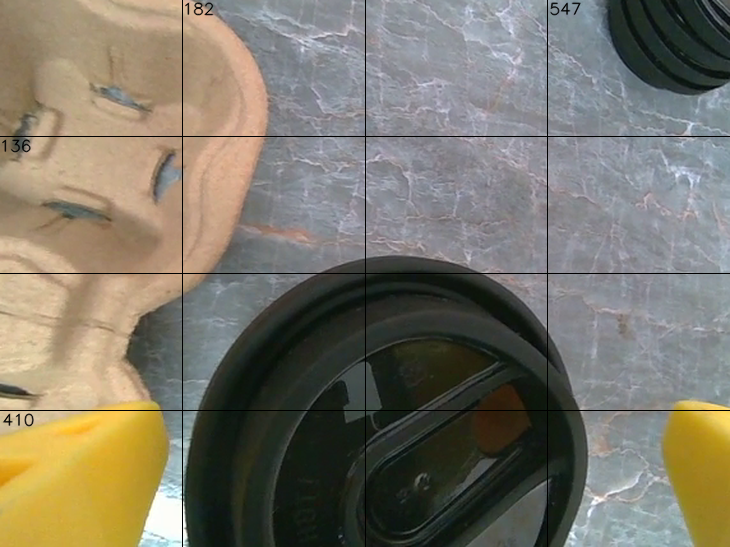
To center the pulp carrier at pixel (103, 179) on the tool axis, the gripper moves 115 mm to the left and 11 mm up.
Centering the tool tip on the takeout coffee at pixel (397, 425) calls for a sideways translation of 4 mm to the left.
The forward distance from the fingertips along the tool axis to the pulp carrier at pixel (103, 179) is 106 mm.
